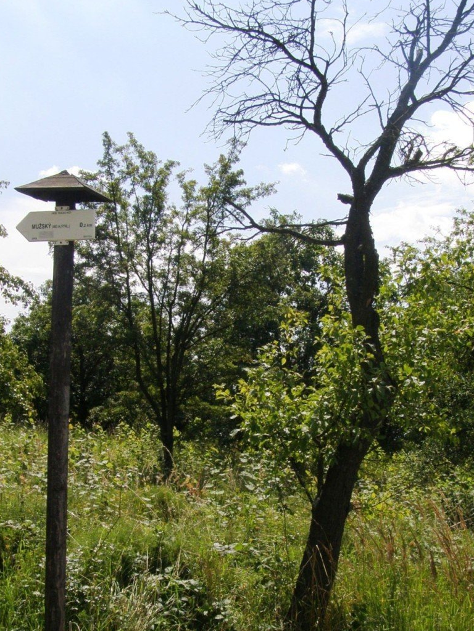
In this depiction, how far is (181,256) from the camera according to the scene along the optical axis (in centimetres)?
1977

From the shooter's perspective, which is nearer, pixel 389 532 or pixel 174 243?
pixel 389 532

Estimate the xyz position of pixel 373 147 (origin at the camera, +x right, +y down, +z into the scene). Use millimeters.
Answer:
(1045, -1281, 5824)

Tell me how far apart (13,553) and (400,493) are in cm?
448

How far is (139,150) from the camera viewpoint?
19.8 meters

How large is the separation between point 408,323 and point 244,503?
2286 mm

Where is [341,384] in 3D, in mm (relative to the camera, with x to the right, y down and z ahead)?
(713, 472, 5036)

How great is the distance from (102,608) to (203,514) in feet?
6.49

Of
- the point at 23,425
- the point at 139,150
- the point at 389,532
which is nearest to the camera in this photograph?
the point at 389,532

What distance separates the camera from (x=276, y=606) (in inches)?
198

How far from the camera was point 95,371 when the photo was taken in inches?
1366

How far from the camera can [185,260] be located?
19.8 metres

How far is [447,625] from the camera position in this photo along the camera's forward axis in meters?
4.65

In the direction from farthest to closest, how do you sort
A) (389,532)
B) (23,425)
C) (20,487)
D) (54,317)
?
1. (23,425)
2. (20,487)
3. (389,532)
4. (54,317)

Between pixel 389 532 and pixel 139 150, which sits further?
pixel 139 150

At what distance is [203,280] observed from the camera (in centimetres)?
1977

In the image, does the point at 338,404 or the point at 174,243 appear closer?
the point at 338,404

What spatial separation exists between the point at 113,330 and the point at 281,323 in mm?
14935

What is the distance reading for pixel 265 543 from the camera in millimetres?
5859

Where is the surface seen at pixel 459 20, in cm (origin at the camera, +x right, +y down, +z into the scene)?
(172, -229, 600)

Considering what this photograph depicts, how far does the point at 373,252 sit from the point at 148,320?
49.6ft

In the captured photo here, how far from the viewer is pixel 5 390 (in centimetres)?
1754

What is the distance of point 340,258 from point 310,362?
3969 millimetres
